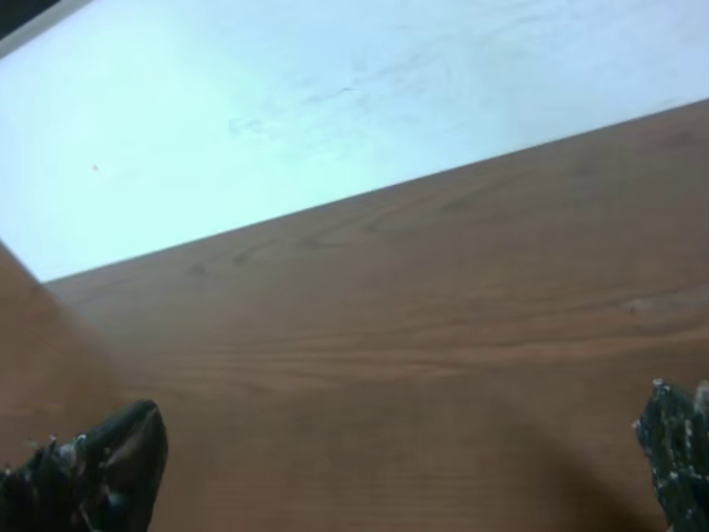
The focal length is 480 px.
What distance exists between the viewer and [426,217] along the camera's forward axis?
0.54m

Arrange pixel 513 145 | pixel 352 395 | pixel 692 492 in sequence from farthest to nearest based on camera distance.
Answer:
pixel 513 145
pixel 352 395
pixel 692 492

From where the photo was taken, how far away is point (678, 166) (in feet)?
1.35

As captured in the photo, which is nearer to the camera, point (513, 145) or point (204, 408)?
point (204, 408)

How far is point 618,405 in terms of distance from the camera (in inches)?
10.21

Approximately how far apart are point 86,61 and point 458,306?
0.63 meters

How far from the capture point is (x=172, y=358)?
526 mm

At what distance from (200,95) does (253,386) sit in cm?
43.3

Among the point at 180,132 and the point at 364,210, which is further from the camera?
the point at 180,132

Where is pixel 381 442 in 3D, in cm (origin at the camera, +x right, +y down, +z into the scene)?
(1.8, 11.5, 31.2)

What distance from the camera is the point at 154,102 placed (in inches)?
27.39

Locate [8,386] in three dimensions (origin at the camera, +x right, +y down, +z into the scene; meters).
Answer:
(-0.453, 0.158, 0.660)

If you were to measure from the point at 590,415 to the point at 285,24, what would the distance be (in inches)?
20.91

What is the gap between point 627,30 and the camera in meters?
0.47

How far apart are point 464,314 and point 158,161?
0.58 meters

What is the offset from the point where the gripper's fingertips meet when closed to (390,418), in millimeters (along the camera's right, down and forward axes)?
(18, 69, 230)

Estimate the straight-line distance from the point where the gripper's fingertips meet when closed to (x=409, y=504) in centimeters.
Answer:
20.2

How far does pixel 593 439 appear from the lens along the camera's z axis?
0.25m

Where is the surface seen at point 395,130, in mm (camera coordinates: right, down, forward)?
(53, -173, 609)

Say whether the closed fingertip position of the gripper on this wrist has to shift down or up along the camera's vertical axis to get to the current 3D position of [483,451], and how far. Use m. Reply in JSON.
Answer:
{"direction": "down", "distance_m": 0.074}

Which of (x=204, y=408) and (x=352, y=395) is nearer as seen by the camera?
(x=352, y=395)

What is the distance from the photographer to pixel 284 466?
0.33 metres

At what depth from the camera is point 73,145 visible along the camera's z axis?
2.596 feet

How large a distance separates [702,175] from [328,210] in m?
0.45

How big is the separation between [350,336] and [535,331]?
16.0cm

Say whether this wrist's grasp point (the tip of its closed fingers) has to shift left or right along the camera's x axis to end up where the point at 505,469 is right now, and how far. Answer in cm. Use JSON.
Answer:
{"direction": "right", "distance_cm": 7.7}

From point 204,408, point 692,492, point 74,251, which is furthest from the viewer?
point 74,251
